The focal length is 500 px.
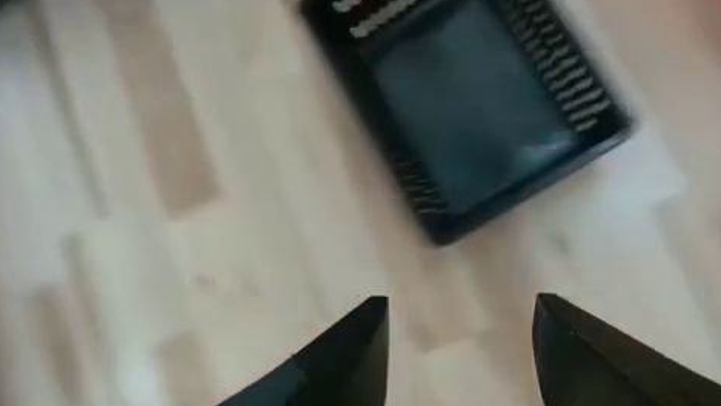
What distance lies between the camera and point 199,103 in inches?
14.57

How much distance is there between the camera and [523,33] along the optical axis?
0.283 m

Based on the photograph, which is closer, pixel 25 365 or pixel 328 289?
pixel 328 289

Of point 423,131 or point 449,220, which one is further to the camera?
point 423,131

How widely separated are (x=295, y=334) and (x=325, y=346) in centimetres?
25.4

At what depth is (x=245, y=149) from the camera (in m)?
0.353

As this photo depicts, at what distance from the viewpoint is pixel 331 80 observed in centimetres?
34.0

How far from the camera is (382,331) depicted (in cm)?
8.8

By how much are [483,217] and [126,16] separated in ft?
1.050

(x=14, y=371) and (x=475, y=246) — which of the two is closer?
(x=475, y=246)

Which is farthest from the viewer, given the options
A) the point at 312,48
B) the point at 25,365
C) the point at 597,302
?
the point at 25,365

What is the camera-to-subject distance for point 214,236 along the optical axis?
0.352m

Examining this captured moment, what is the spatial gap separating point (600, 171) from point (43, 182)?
0.400 meters

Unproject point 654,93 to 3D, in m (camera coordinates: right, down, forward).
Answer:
(0.168, -0.063, 0.273)

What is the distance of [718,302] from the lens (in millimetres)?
247

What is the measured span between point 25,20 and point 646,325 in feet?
1.657

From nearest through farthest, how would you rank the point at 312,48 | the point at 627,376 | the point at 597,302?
1. the point at 627,376
2. the point at 597,302
3. the point at 312,48

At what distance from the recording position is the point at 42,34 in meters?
0.426

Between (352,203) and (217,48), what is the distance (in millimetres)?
153

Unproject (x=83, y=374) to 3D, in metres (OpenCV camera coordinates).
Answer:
(-0.197, 0.123, 0.370)

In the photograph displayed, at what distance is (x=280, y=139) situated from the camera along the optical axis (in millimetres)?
345

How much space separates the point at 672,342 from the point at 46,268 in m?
0.428

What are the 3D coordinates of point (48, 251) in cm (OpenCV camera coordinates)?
(-23.2, 3.7, 39.5)
